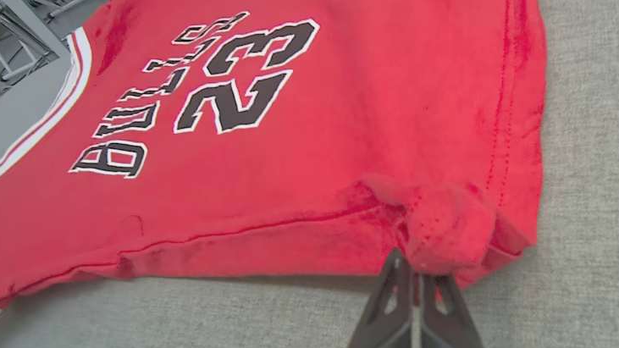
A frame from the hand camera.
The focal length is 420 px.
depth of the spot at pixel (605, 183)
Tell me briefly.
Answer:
Estimated at 4.7 in.
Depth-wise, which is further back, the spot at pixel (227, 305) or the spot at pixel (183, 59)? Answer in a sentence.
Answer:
The spot at pixel (183, 59), it's more distant.
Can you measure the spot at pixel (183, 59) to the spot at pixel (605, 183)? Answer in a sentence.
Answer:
I'd say 11.2 in.
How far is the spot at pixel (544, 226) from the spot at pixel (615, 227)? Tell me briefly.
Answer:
roughly 0.8 in
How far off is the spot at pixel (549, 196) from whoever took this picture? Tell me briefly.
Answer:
Somewhere near 5.0 in.
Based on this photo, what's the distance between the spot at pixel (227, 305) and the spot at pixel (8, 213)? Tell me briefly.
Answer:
About 8.1 in.
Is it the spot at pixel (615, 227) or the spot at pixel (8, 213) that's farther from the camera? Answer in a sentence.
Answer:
The spot at pixel (8, 213) is the farther one.
